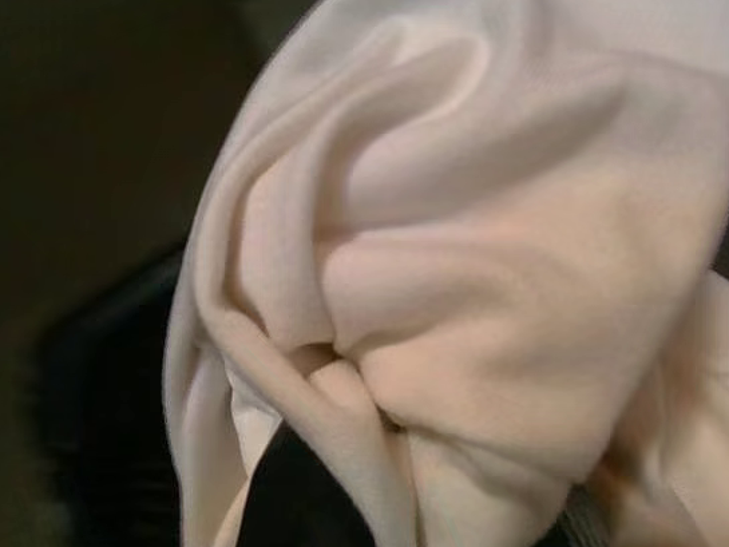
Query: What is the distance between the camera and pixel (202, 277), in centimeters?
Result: About 6.5 cm.
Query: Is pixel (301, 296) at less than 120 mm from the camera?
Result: Yes
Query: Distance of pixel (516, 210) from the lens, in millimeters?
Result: Roughly 65 mm from the viewpoint.
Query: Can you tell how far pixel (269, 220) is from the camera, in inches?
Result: It's about 2.6 in away.
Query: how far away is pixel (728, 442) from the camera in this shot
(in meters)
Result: I'd say 0.096 m.
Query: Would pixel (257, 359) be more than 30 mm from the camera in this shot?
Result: Yes
